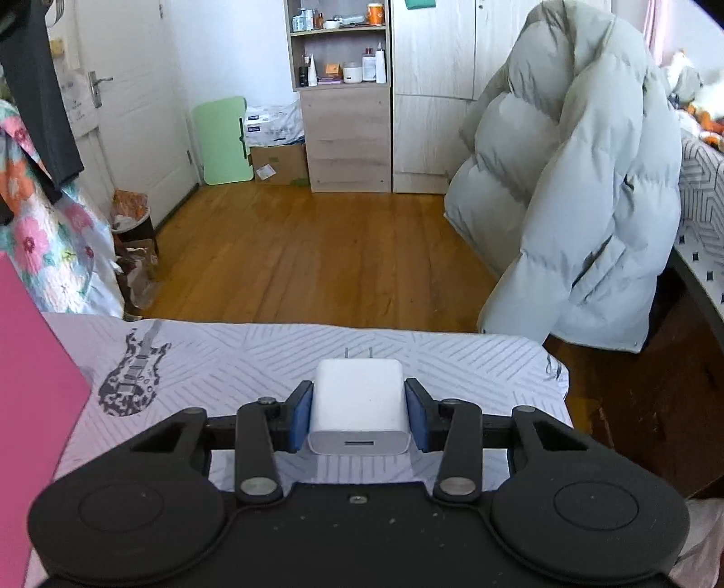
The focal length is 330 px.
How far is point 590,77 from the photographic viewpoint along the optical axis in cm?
29.8

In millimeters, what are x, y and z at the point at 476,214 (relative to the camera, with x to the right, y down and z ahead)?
(256, -215, 675)

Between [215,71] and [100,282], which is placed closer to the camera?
[100,282]

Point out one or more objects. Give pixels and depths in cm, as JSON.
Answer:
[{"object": "pale puffer coat", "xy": [579, 204], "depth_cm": 36.1}, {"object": "patterned sheet", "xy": [453, 358], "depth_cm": 18.6}, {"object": "green board", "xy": [222, 140], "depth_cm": 190.5}, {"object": "white plug charger", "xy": [360, 407], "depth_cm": 12.2}, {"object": "shelf cabinet", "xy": [346, 113], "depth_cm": 149.5}]

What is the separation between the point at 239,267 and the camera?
136.4 cm

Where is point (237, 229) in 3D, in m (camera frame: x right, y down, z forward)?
(-0.606, -0.425, 1.599)

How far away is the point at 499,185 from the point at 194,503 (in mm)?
717

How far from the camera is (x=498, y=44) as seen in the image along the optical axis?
1.094 meters

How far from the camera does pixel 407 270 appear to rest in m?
1.296

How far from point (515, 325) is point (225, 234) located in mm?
1491

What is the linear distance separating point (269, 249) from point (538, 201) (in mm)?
1234

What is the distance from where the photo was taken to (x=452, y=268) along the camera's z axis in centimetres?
129.5

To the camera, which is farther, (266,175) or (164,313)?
(266,175)

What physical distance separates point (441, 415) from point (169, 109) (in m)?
2.308

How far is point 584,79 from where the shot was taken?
313 mm

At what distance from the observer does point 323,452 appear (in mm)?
130

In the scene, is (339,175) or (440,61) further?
(339,175)

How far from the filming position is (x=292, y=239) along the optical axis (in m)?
1.490
